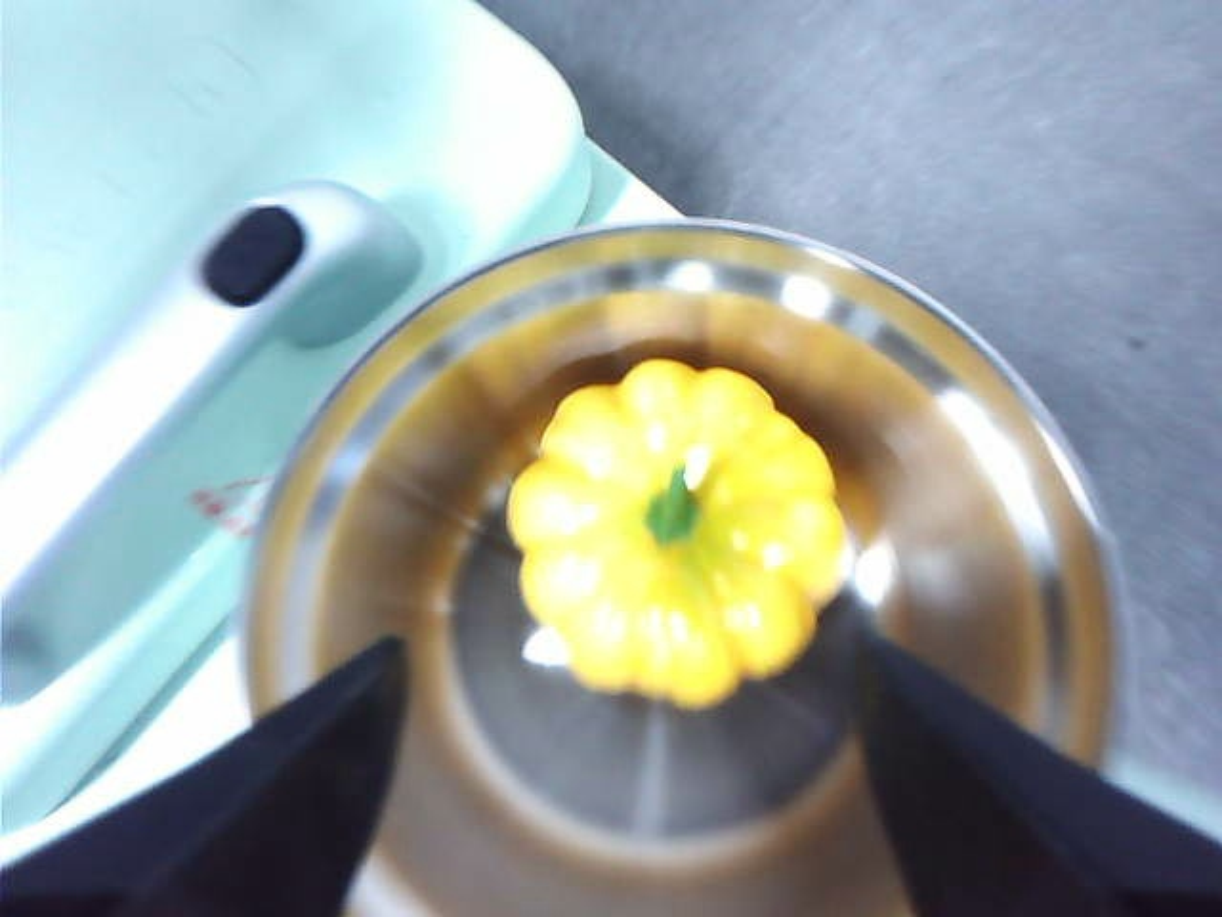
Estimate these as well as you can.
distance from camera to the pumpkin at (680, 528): 7.2 inches
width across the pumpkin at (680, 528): 2.9 inches
